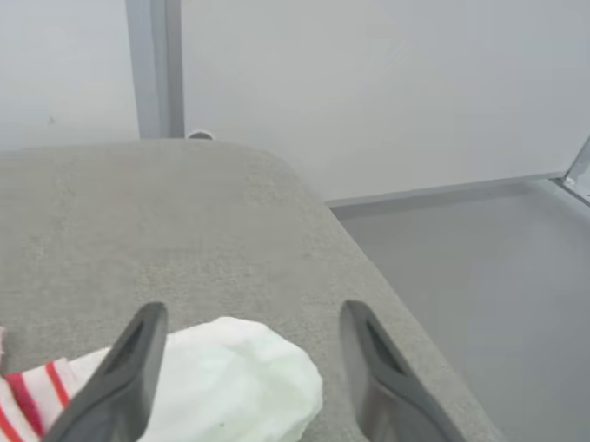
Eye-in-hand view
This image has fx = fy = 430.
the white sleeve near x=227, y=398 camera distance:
16.4 cm
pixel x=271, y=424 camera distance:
16.6 cm
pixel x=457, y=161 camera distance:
98.3 cm
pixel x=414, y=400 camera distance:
7.8 cm
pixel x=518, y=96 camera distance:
94.0 cm
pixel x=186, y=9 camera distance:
52.9 cm
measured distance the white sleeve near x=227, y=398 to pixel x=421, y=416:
10.8 cm
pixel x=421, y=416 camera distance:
7.5 cm
